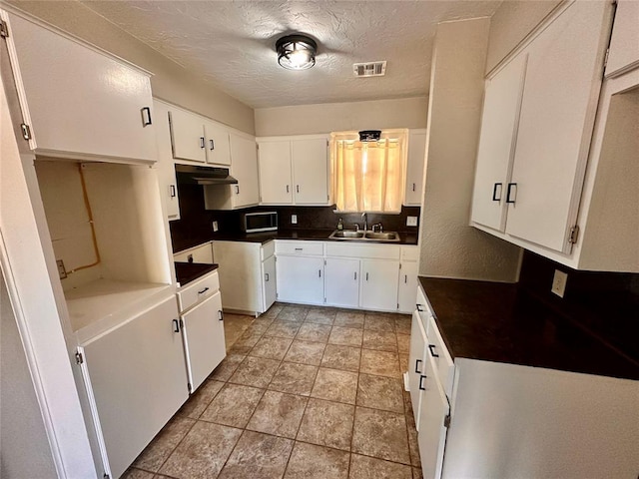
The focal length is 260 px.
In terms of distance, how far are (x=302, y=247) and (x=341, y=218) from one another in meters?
0.75

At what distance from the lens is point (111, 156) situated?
1.24 m

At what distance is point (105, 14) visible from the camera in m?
1.50

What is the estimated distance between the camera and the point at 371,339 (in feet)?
8.68

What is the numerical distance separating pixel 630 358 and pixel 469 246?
2.96 feet

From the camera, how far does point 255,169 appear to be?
3.31 m

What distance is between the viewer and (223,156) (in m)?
2.68

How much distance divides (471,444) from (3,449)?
6.59ft

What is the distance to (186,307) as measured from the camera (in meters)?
1.77

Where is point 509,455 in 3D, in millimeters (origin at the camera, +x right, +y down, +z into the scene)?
(731, 830, 993)

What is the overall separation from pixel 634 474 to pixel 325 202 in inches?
114

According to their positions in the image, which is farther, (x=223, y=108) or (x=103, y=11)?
(x=223, y=108)

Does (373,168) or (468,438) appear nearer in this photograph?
(468,438)

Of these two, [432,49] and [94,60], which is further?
[432,49]

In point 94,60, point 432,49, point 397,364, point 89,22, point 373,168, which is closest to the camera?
point 94,60

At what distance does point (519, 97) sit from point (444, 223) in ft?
2.59

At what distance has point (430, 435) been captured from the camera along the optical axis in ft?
3.96

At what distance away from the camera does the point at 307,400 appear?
188 cm

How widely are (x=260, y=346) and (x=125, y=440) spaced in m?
1.26

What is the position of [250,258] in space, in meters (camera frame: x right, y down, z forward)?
(-0.79, 0.22, 2.96)

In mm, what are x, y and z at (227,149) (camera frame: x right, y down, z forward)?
(-980, -959, 2744)

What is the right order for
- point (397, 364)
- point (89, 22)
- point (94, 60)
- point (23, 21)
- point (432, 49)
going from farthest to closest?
point (397, 364) > point (432, 49) > point (89, 22) > point (94, 60) > point (23, 21)

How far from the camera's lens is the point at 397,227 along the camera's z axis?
3398mm
